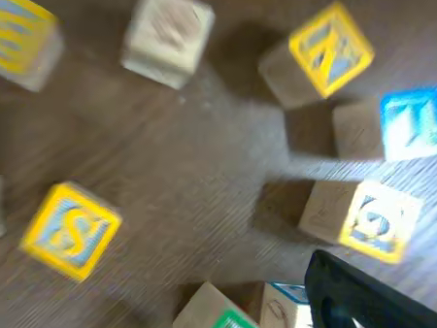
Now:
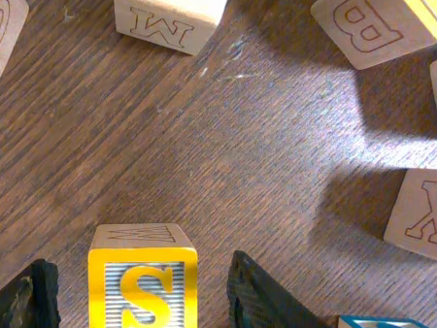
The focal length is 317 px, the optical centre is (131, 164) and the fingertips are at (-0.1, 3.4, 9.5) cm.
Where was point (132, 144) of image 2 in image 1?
[128, 147]
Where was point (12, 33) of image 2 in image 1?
[51, 62]
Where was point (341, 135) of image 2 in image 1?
[273, 152]
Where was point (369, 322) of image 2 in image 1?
[285, 285]
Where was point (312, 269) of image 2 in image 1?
[249, 246]
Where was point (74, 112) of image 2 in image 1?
[90, 120]
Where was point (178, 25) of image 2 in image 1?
[165, 69]
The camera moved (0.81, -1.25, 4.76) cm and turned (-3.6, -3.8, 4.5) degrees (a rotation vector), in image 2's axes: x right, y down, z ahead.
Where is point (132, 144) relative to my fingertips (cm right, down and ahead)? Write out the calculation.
In image 1: (128, 147)
Lens distortion: small
Corrected for the turn = (128, 147) rotated by (3.6, 3.8, -4.5) degrees = (147, 126)
Parallax in y = 126 − 144 = -18 px
Pixels from centre = 126 − 164 = -38 px
Depth = (focal length × move down − pixels from centre × move ahead) / parallax = (317 × (-1.25) − (-38) × 4.76) / (-18) = (-396.25 − (-180.88)) / (-18) = -215.37 / (-18) = 12.0 cm
Right of the camera = (x − centre x) × depth / focal length = (132 − 131) × 12.0 / 317 = 0.0 cm
Down from the camera = (y − centre y) × depth / focal length = (144 − 164) × 12.0 / 317 = -0.8 cm
Offset = (right, down, depth) − fingertips = (0.0, -0.8, 12.0) − (-0.1, 3.4, 9.5) = (0.1, -4.2, 2.5) cm
Is that point where the fingertips would close? no
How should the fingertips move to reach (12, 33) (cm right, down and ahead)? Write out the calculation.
In image 1: (51, 62)
Lens distortion: small
Corrected for the turn = (51, 62) rotated by (3.6, 3.8, -4.5) degrees = (63, 47)
Parallax in x = 63 − 12 = 51 px
Pixels from centre = 63 − 131 = -68 px
Depth = (focal length × move right − pixels from centre × move ahead) / parallax = (317 × 0.81 − (-68) × 4.76) / 51 = (256.77 − (-323.68)) / 51 = 580.45 / 51 = 11.4 cm
Right of the camera = (x − centre x) × depth / focal length = (12 − 131) × 11.4 / 317 = -4.3 cm
Down from the camera = (y − centre y) × depth / focal length = (33 − 164) × 11.4 / 317 = -4.7 cm
Offset = (right, down, depth) − fingertips = (-4.3, -4.7, 11.4) − (-0.1, 3.4, 9.5) = (-4.2, -8.1, 1.9) cm
Is that point where the fingertips would close? no
